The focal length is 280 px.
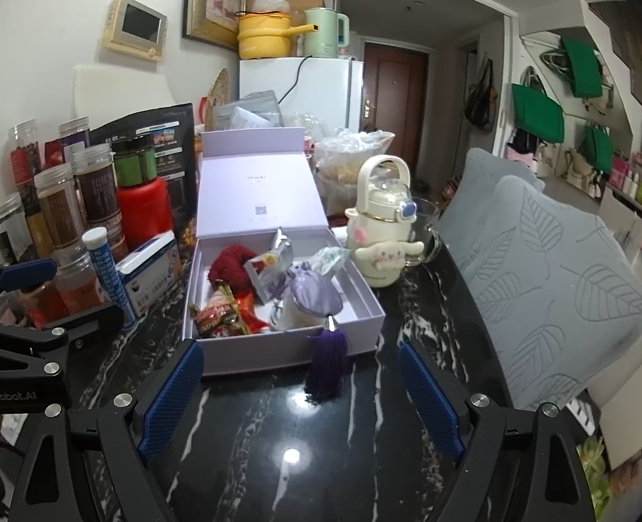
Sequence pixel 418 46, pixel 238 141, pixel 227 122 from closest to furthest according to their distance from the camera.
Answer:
pixel 238 141 → pixel 227 122 → pixel 418 46

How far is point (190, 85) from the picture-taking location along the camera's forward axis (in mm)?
724

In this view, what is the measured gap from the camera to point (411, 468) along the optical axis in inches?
7.83

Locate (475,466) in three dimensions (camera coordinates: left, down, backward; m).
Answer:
(-0.040, 0.050, -0.047)

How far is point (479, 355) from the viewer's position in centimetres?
32.2

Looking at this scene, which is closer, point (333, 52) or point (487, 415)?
point (487, 415)

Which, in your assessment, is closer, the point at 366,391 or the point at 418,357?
the point at 418,357

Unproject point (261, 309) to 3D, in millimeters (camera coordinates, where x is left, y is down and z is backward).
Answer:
(81, 66, -368)

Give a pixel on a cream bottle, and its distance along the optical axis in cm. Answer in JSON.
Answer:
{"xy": [379, 227], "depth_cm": 36.9}

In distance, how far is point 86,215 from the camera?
278mm

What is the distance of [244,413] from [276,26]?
1.205m

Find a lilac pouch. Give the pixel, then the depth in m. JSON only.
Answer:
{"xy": [314, 292], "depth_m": 0.289}

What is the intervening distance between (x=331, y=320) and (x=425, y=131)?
3.876 m

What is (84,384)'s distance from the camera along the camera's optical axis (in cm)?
21.8

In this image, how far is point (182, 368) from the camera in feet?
0.271

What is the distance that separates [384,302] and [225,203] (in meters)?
0.313

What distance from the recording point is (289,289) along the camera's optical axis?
32.5 centimetres

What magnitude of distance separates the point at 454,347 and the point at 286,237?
0.313 metres

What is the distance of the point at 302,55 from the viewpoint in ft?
3.299
